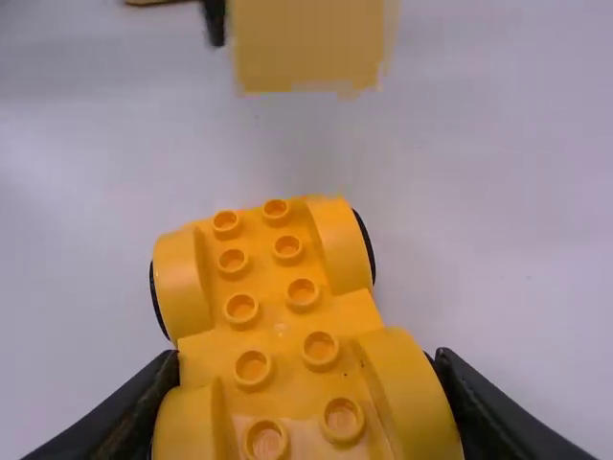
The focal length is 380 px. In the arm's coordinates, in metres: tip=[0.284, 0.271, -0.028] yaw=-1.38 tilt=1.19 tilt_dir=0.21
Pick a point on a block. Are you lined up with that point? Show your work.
Block: at (311, 43)
Where the gripper would land, going straight down: (310, 372)
Offset right in the image ≈ 0.004 m
Offset up in the image ≈ 0.044 m
Image right, in the arm's axes = (cos(yaw), sin(yaw)) = (cos(-1.38), sin(-1.38)) = (0.190, -0.982)
Image up, in the arm's axes = (-sin(yaw), cos(yaw)) = (0.982, 0.190)
Move = offset right * image right + offset up * image up = 0.004 * (0.190, -0.982) + 0.044 * (0.982, 0.190) = (0.044, 0.004) m
Goal = tip + move = (0.284, 0.271) + (0.044, 0.004) = (0.328, 0.275) m
Length of the move = sqrt(0.044^2 + 0.004^2) = 0.044 m
Lined up (within 0.02 m)? 0.044 >= 0.02, so no
